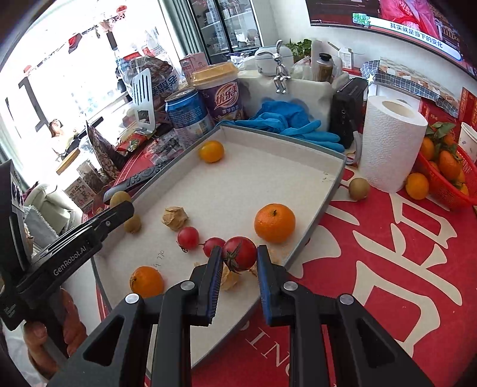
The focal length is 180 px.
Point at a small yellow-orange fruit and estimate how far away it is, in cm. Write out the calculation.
Position in the image: (211, 151)
Edge pixels: (198, 154), (224, 149)
Apparent size = sqrt((224 - 198)^2 + (154 - 149)^2) = 26 px
Real size: about 4.0 cm
Distance = focal length * real size / apparent size = 180 * 4.0 / 26 = 27.7 cm
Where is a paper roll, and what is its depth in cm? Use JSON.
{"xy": [390, 143], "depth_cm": 13.5}
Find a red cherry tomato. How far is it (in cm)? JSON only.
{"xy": [238, 249], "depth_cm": 10.9}
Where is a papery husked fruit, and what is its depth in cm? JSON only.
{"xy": [175, 218], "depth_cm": 19.4}
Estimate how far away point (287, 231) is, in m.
0.15
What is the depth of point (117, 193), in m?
0.17
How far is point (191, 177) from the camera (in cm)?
26.8
